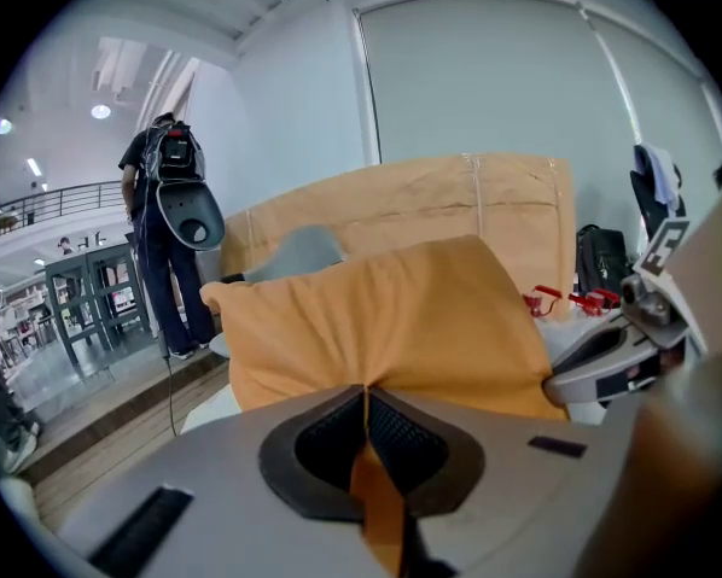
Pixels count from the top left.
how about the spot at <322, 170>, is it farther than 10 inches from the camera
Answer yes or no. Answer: Yes
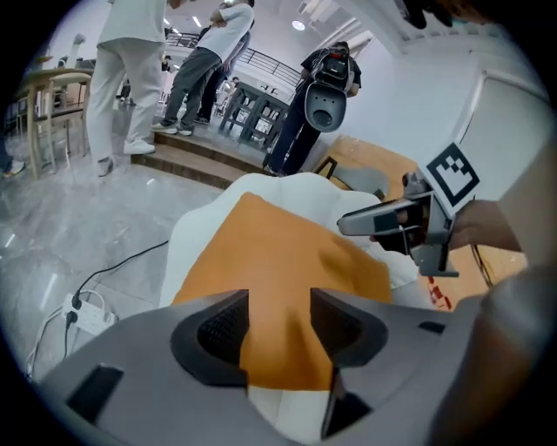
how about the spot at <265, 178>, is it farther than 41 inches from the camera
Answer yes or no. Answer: No
